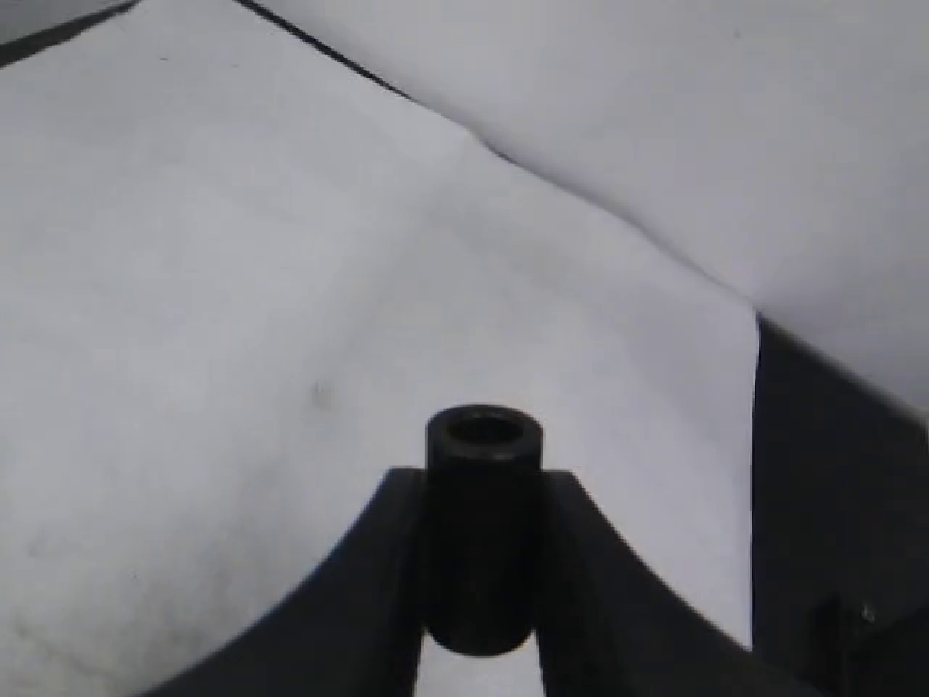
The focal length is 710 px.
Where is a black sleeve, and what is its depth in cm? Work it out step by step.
Pixel: (482, 540)
Edge pixels: (475, 655), (490, 406)
Apparent span = √((490 - 475)² + (655 - 406)²) = 249 px
Actual span ≈ 3.6 cm
Distance from the camera = focal length × actual span / apparent span = 710 × 3.6 / 249 = 10.3 cm
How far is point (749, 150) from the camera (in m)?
0.568
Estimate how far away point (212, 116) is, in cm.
54.0
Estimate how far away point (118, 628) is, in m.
0.294
